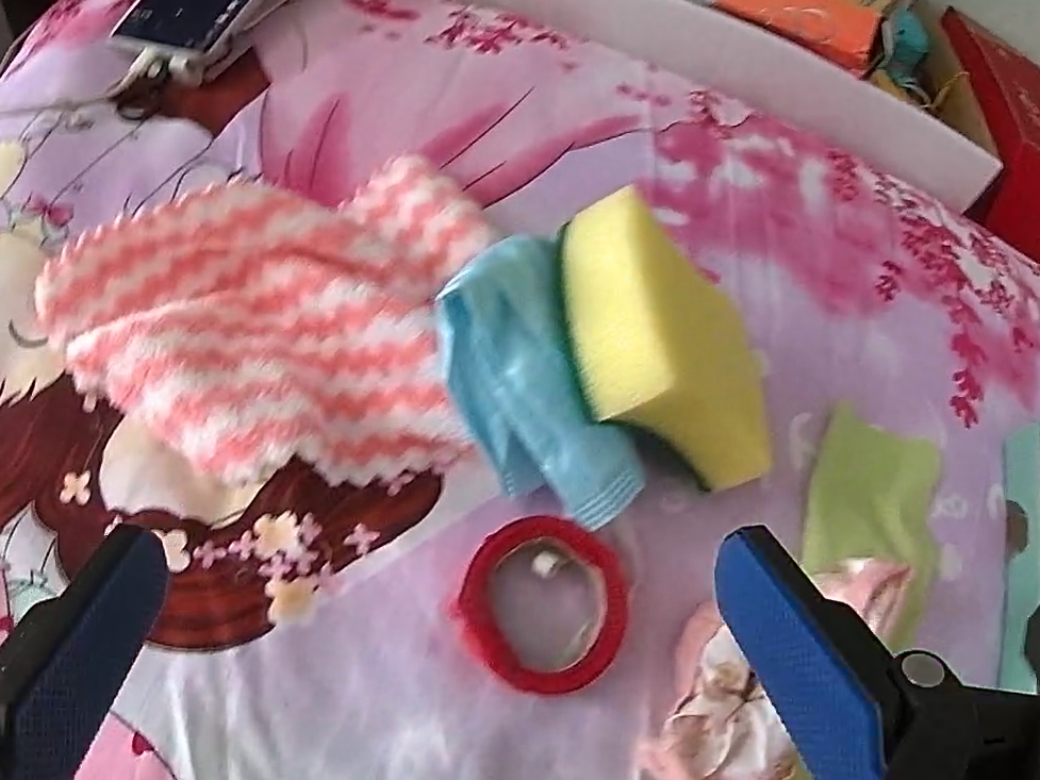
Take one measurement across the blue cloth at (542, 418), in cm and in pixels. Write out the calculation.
Real span ≈ 8.8 cm
Opposite edges: (481, 253), (580, 521)
Span in pixels = √((580 − 481)² + (521 − 253)²) = 286 px
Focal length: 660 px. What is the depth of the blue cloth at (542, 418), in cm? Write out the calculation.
Distance from the camera = focal length × real span / span in pixels = 660 × 8.8 / 286 = 20.3 cm
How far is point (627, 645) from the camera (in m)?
0.197
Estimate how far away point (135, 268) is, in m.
0.235
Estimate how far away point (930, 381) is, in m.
0.264
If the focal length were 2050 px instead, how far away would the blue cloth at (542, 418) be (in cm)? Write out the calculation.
Distance from the camera = focal length × real span / span in pixels = 2050 × 8.8 / 286 = 63.1 cm
